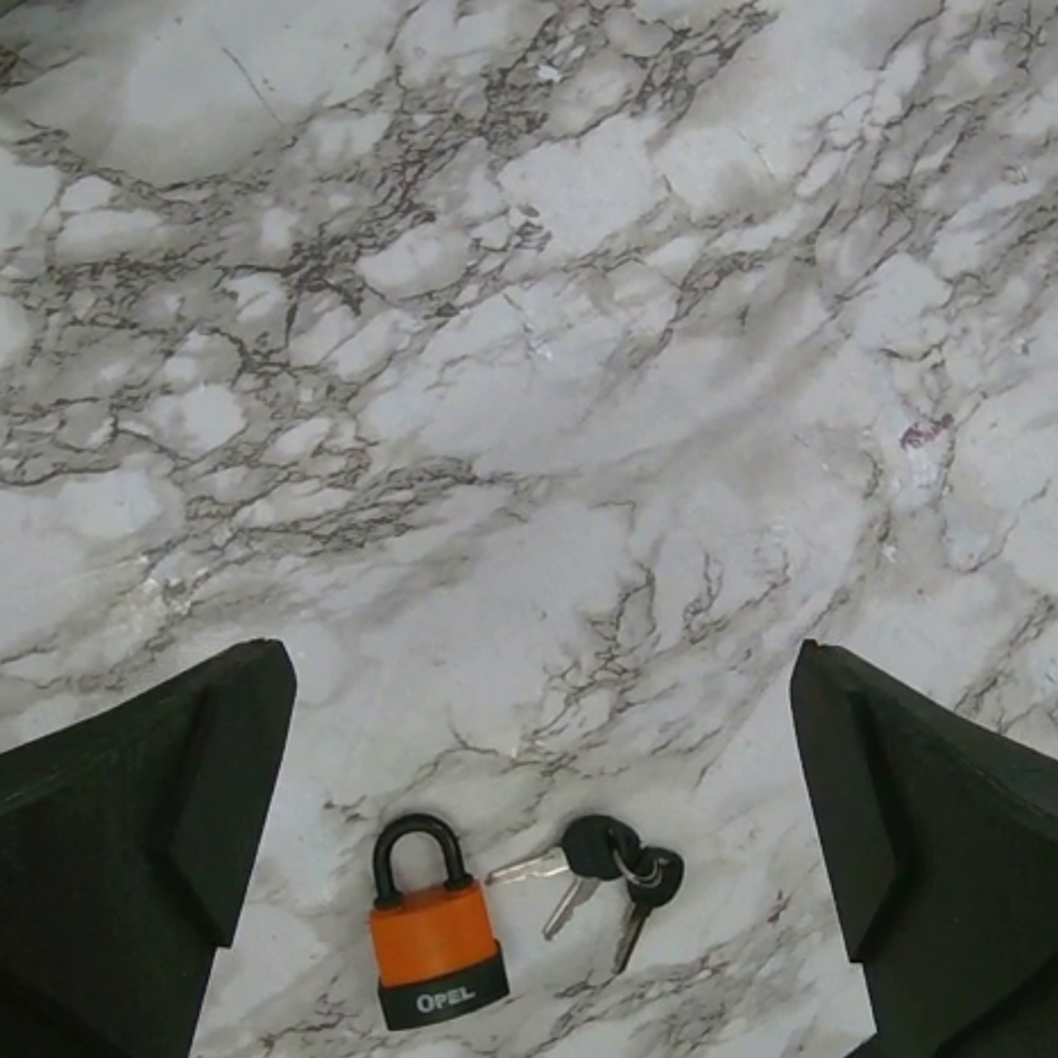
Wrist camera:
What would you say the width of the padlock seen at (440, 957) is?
From the image, the width of the padlock seen at (440, 957) is estimated at 4.1 cm.
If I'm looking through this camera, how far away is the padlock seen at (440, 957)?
The padlock seen at (440, 957) sits 31.6 cm from the camera.
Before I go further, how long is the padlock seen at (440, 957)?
Judging from the image, the padlock seen at (440, 957) is about 7.3 cm long.
